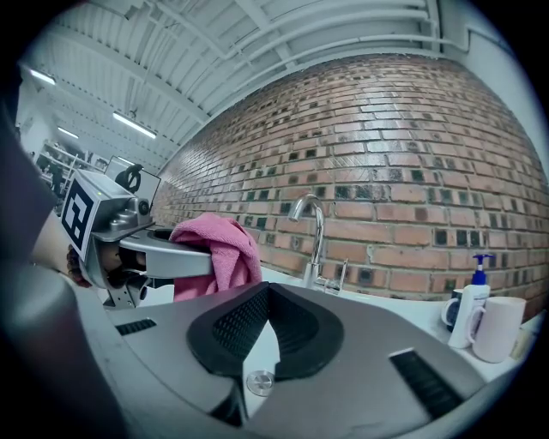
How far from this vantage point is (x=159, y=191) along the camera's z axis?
7.509ft

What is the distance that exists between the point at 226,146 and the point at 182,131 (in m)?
2.55

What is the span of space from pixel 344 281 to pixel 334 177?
1.095 feet

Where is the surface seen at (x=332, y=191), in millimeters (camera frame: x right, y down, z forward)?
(204, -86, 405)

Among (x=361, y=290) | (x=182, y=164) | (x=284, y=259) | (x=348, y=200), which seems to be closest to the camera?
(x=361, y=290)

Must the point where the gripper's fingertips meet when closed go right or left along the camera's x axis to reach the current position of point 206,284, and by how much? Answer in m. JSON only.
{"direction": "left", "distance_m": 0.061}

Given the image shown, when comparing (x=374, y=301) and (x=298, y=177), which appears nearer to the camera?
(x=374, y=301)

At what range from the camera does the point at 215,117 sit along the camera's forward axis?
1486 millimetres

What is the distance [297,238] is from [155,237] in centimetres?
38.4

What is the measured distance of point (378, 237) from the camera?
0.974ft

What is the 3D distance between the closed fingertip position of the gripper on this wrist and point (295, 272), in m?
0.33

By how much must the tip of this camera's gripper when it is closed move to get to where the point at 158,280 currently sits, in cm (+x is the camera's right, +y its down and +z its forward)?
(-13.9, 2.9, 1.9)

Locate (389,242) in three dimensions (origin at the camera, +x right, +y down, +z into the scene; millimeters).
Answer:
(322, 67, 276)

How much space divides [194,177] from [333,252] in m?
1.29

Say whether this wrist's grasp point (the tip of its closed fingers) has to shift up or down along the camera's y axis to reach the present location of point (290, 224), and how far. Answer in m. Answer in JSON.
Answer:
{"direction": "up", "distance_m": 0.029}

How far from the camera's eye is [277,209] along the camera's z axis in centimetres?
50.3

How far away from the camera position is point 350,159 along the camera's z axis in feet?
1.29

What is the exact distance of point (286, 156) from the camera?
0.55 m

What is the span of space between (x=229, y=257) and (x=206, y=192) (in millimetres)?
898

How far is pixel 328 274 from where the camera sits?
34.3 cm

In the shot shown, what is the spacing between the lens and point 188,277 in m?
0.11

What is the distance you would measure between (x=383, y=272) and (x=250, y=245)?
36.7 centimetres

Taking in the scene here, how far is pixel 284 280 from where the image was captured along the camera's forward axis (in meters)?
0.39

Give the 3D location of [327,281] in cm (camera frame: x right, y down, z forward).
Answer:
(13.5, 15.5, 27.9)

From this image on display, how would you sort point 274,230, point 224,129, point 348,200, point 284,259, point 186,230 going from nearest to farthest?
point 186,230, point 348,200, point 284,259, point 274,230, point 224,129

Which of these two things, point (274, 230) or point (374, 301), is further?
point (274, 230)

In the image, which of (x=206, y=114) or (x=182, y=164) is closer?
(x=182, y=164)
